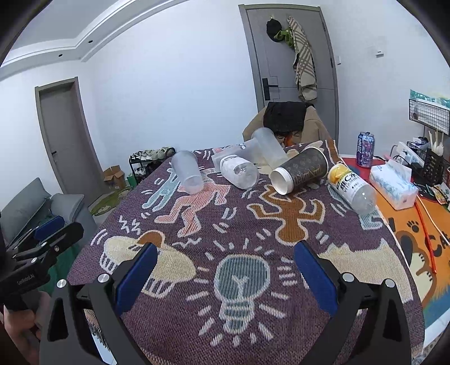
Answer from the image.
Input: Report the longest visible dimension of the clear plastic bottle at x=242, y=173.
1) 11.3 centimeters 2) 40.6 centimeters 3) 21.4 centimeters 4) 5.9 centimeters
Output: 1
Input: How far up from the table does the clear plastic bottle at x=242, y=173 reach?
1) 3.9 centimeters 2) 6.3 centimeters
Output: 2
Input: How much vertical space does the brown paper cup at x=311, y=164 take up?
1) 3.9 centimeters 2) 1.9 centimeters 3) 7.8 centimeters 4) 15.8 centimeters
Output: 3
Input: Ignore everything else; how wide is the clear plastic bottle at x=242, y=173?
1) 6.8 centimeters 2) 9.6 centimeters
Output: 1
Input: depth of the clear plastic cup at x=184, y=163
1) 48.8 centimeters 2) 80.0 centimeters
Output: 1
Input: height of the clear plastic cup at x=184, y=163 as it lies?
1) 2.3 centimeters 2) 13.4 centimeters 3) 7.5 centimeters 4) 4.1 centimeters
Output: 3
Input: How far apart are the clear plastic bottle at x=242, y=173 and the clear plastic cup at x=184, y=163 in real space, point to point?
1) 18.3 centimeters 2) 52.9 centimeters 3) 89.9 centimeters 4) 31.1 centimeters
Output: 1
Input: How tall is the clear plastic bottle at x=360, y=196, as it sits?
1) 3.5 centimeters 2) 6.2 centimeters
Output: 2
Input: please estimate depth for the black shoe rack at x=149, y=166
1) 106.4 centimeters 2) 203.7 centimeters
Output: 2
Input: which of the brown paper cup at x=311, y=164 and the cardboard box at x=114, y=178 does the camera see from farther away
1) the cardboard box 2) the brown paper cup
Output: 1
